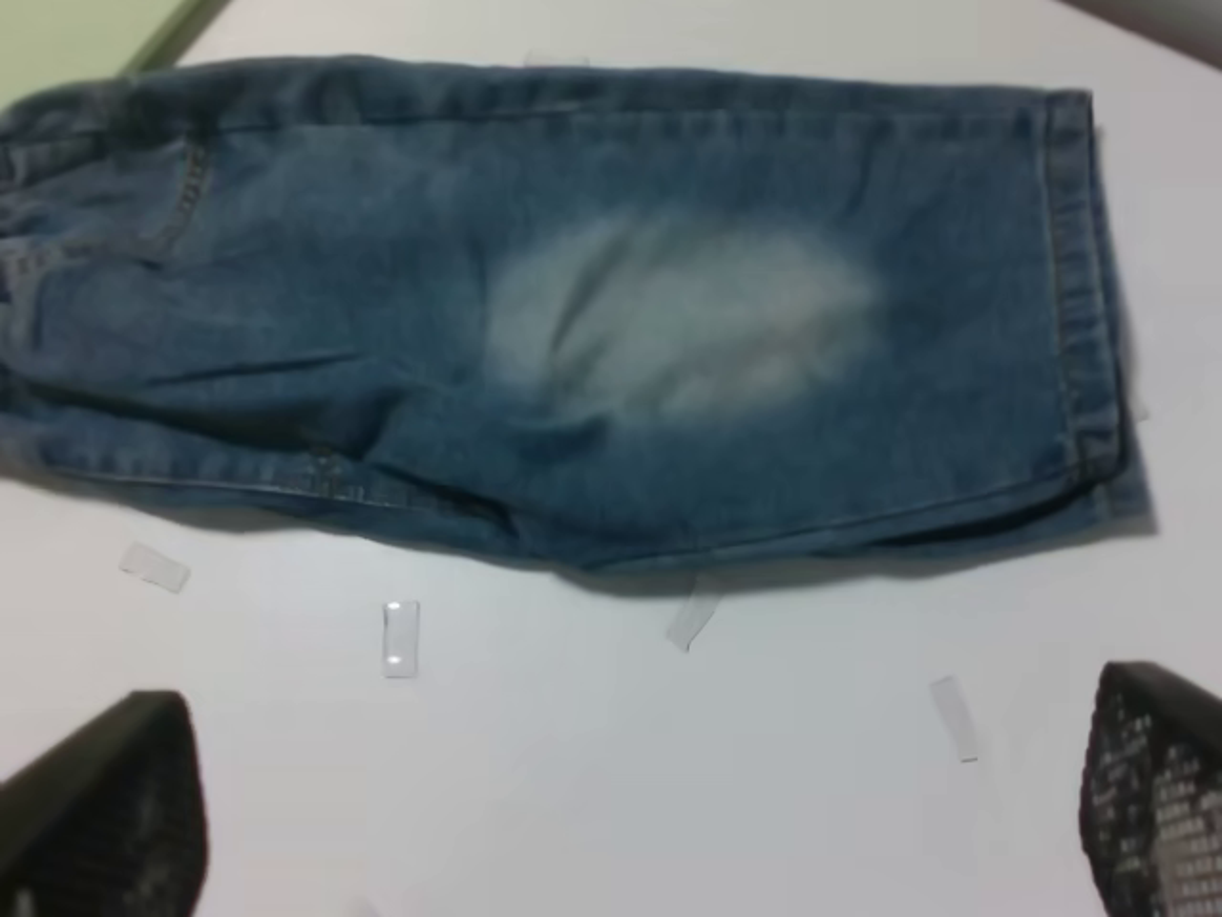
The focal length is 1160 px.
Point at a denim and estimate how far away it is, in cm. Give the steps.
Pixel: (596, 319)
Opposite edges: (564, 563), (583, 69)
Span in pixels = √((583 − 564)² + (563 − 69)²) = 494 px
Physical span ≈ 21.4 cm
Distance = focal length × physical span / span in pixels = 1160 × 21.4 / 494 = 50.3 cm
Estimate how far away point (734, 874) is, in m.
0.427
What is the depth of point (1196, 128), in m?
0.513
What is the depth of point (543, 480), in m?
0.455
